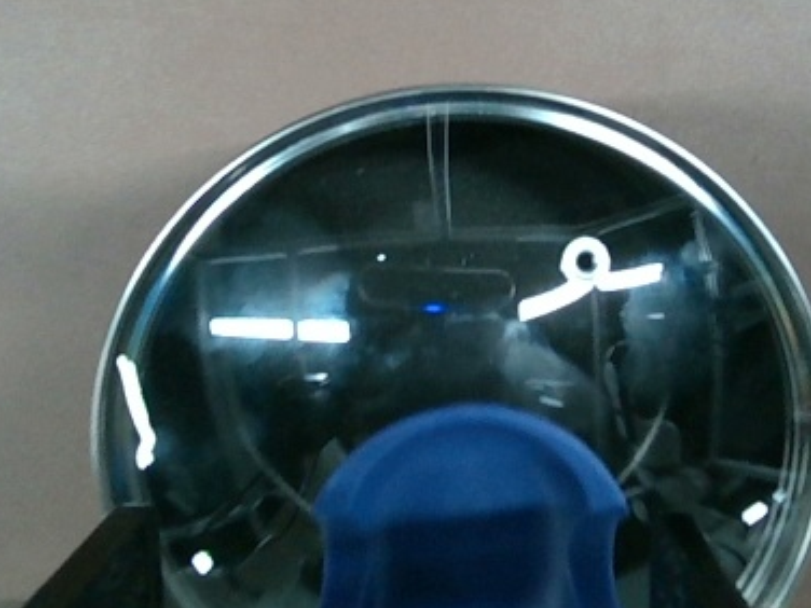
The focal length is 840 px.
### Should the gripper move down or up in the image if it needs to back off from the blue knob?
down

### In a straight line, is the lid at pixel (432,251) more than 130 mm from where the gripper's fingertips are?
No.

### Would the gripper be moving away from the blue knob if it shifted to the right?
No.

